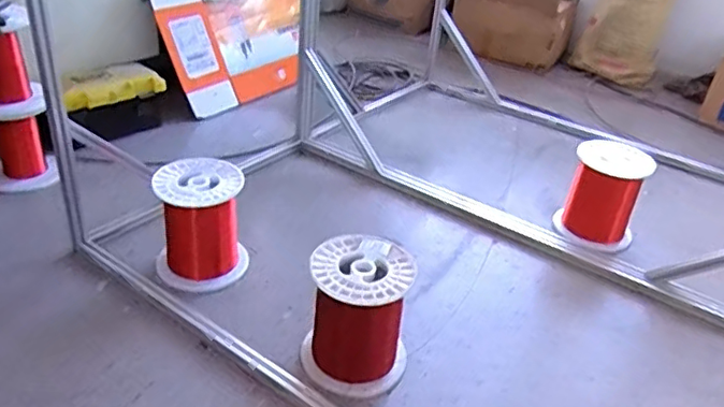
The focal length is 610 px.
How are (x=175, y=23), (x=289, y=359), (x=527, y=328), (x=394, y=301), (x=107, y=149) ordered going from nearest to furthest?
1. (x=394, y=301)
2. (x=289, y=359)
3. (x=527, y=328)
4. (x=107, y=149)
5. (x=175, y=23)

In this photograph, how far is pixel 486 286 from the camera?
1.465 m

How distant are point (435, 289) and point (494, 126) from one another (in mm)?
972

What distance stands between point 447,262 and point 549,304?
0.259m

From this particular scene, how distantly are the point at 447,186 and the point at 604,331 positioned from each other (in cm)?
63.5

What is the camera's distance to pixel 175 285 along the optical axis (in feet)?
4.473

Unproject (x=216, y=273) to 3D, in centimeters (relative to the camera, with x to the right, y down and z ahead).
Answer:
(-33.0, 15.8, 137.8)

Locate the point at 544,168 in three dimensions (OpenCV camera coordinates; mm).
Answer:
(592, -115, 2001)

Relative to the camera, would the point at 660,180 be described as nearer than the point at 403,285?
No

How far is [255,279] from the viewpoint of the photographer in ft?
4.618

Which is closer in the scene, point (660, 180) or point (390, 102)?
point (660, 180)

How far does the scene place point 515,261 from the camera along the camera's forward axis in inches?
61.93

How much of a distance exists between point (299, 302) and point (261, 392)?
0.815 feet

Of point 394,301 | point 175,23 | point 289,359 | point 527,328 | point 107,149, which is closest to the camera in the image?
point 394,301

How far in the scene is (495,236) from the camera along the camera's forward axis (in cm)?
165.3

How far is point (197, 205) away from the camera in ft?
4.166

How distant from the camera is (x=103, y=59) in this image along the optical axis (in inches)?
80.13

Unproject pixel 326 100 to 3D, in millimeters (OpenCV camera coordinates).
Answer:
(-114, -328, 1938)

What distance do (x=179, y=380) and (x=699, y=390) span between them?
1033 millimetres

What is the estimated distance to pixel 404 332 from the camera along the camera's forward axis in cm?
127.5

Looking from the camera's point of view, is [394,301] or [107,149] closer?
[394,301]

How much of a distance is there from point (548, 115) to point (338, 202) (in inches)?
43.36

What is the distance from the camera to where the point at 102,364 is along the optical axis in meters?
1.176
